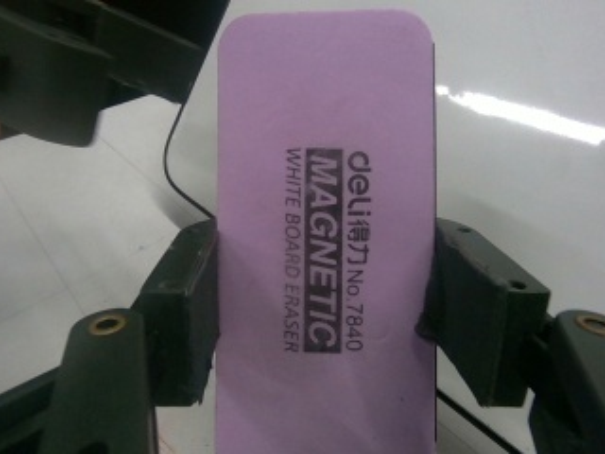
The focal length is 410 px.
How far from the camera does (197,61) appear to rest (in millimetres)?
163

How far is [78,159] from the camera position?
0.364m

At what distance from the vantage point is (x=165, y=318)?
0.067 meters

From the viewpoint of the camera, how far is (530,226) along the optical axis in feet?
0.501

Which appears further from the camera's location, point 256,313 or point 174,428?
point 174,428

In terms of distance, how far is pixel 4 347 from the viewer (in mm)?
213

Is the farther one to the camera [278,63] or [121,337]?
[278,63]

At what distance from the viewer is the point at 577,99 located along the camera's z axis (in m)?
0.152

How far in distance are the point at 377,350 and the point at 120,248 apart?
0.233m

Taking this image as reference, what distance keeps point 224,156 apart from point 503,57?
0.457ft

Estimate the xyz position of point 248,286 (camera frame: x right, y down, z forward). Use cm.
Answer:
(-1.2, 1.3, 8.7)

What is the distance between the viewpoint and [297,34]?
8.5 cm

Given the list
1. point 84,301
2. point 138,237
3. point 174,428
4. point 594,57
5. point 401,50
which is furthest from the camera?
point 138,237

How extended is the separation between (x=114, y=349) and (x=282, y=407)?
43 millimetres

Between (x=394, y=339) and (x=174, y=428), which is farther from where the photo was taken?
(x=174, y=428)

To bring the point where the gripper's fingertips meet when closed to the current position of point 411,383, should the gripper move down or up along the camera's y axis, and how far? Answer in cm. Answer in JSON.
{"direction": "down", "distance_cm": 2.6}

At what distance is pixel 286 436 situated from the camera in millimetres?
90

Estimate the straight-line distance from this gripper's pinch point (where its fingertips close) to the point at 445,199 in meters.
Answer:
0.083

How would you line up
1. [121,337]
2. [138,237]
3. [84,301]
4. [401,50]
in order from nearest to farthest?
[121,337] → [401,50] → [84,301] → [138,237]

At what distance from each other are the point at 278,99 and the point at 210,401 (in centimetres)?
15.5

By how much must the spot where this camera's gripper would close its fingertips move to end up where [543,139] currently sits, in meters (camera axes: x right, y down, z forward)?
(0.085, -0.039, 0.043)

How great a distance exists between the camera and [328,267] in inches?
3.38

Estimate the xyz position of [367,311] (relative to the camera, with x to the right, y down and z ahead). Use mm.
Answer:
(13, 17, 86)

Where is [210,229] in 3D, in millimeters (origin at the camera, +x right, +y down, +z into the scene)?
(-20, 1, 89)

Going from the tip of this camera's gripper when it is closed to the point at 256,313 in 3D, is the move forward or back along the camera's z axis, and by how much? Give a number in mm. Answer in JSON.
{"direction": "back", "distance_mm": 25}

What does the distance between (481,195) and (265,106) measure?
11.2 centimetres

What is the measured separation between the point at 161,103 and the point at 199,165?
0.239m
